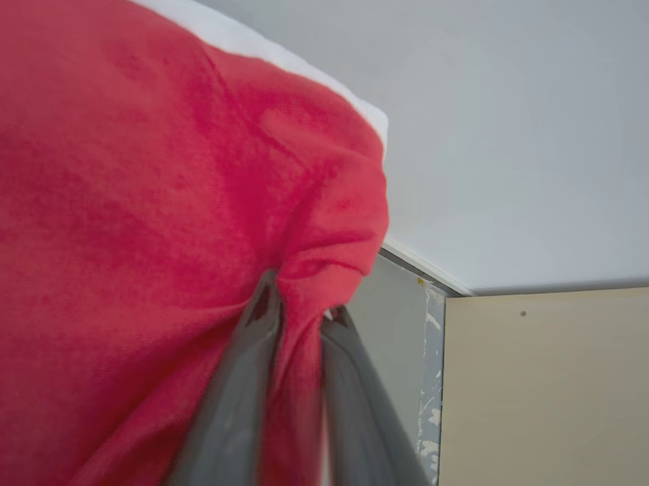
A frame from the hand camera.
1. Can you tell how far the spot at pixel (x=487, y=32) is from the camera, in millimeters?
Somewhere near 302 mm.
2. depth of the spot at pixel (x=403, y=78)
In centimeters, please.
That's 34.7 cm.
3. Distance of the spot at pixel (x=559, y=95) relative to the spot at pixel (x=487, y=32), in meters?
approx 0.104 m
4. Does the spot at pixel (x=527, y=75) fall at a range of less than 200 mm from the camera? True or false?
False.
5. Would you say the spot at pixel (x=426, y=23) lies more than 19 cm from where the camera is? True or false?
True.
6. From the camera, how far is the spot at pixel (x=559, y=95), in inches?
I'd estimate 13.3 in.
